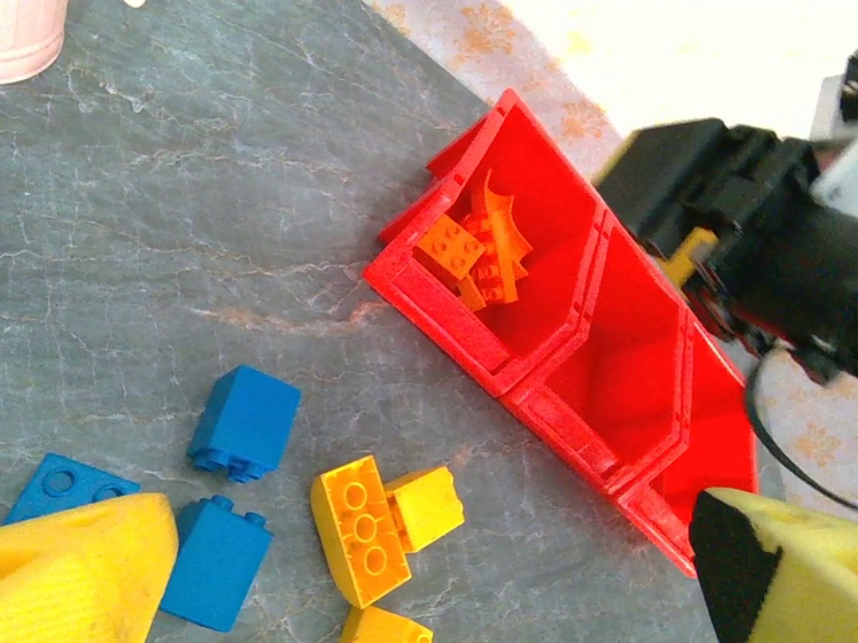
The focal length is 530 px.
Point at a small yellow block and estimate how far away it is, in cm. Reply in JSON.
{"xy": [426, 508], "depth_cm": 27.2}
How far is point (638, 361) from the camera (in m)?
0.44
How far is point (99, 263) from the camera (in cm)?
23.9
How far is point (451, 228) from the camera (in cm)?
34.9
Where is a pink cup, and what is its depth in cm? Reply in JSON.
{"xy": [31, 23], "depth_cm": 22.2}
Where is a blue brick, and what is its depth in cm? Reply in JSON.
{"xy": [251, 407], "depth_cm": 23.0}
